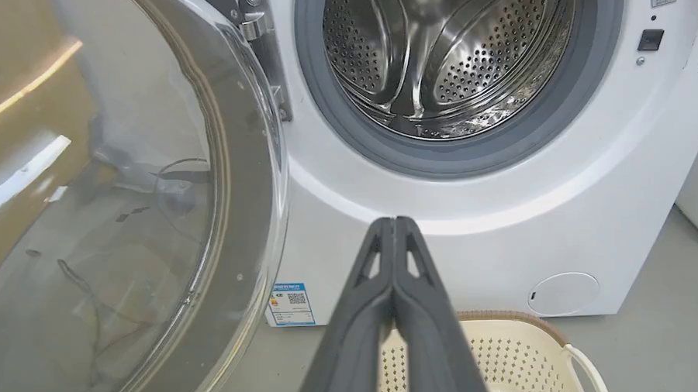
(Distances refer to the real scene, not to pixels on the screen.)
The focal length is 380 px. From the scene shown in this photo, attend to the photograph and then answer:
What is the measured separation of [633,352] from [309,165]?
2.013ft

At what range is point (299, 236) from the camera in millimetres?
546

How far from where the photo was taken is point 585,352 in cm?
57.7

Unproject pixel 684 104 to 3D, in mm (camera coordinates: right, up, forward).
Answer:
(378, 105, 373)

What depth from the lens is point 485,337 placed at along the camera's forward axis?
510 millimetres

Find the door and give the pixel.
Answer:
[63,208]

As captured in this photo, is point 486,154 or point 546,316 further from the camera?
point 546,316

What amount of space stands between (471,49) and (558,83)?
0.305 meters

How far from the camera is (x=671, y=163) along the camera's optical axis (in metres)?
0.415

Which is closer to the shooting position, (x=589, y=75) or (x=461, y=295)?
(x=589, y=75)

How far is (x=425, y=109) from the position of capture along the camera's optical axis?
2.636 feet

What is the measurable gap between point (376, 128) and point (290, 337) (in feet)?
1.409

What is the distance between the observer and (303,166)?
499mm

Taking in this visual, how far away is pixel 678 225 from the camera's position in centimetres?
77.5

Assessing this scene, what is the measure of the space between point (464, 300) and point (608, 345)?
0.884 ft

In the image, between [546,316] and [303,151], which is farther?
[546,316]

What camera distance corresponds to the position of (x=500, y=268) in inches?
21.59

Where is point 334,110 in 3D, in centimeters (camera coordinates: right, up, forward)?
(-1.7, 10.0, 45.2)
